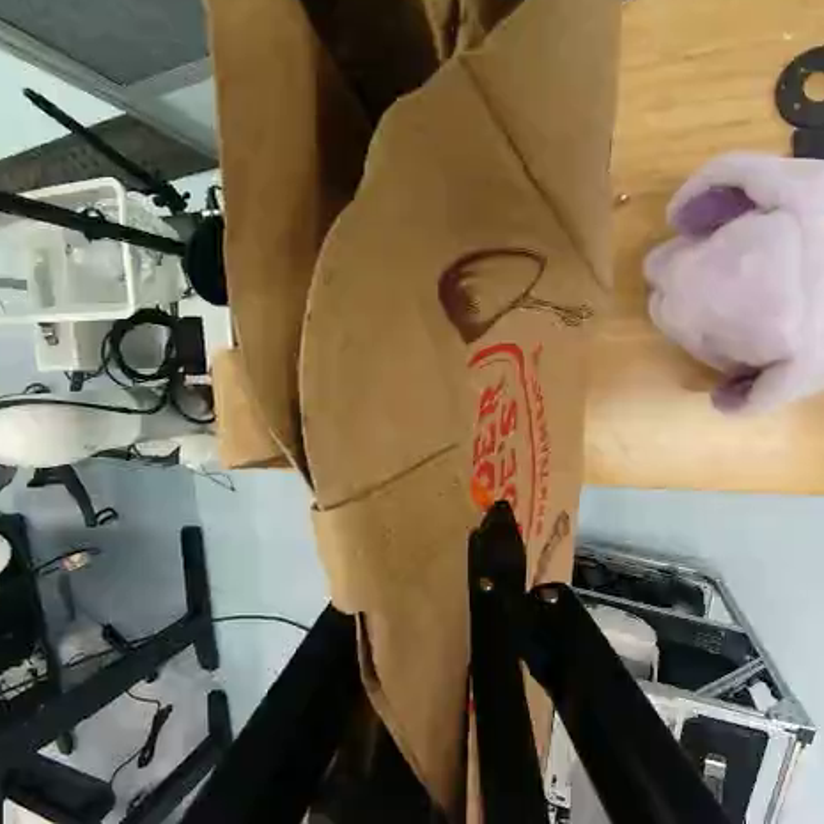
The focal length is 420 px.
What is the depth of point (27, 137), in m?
1.62
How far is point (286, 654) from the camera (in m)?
1.61
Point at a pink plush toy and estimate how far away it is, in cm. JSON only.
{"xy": [759, 279], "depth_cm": 28.1}
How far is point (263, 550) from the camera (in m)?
1.58
